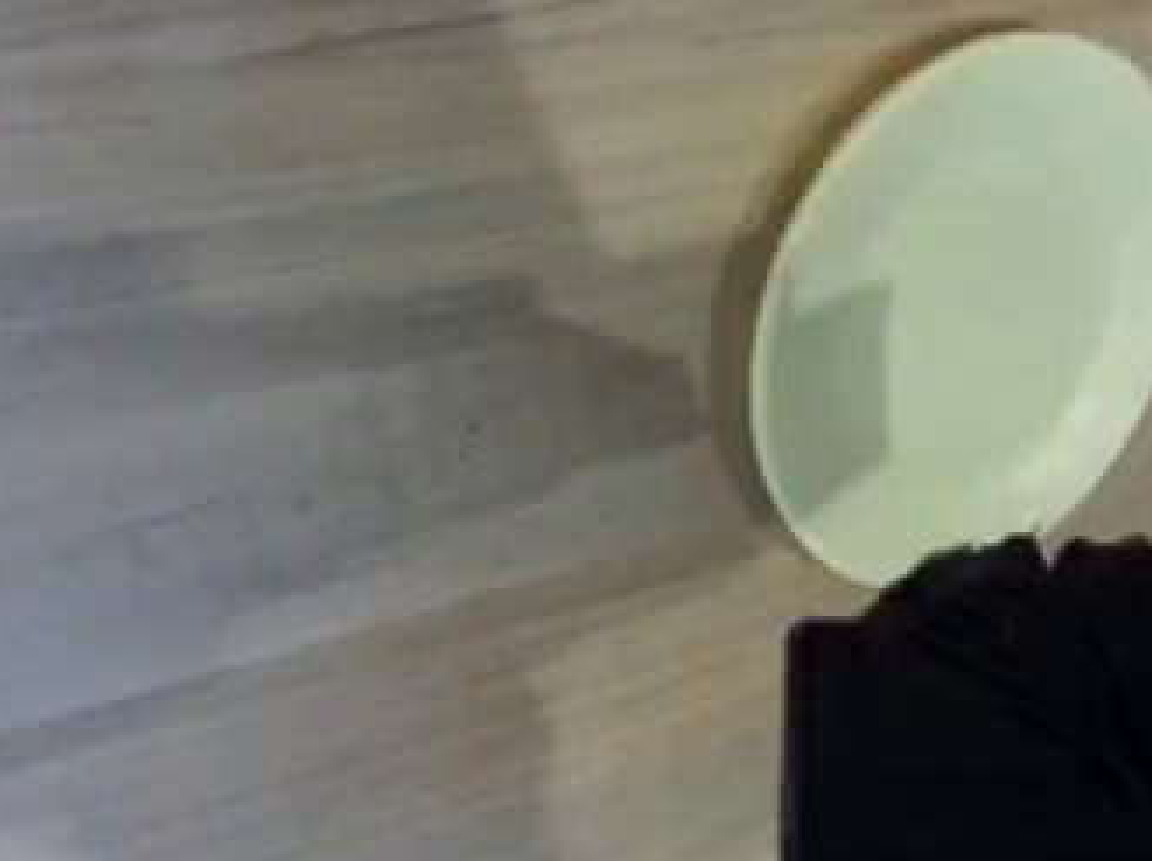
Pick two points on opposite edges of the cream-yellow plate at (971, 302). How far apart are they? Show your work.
True size ≈ 11.3 cm
Edges: (863, 578), (1079, 38)
Size in the image = √((1079 − 863)² + (578 − 38)²) = 582 px
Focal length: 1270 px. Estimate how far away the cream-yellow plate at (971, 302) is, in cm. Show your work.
Depth = focal length × true size / size in the image = 1270 × 11.3 / 582 = 24.7 cm
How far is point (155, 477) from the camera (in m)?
0.183
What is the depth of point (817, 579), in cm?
26.9
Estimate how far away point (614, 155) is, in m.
0.203
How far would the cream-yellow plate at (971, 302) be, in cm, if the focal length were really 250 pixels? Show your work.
Depth = focal length × true size / size in the image = 250 × 11.3 / 582 = 4.9 cm
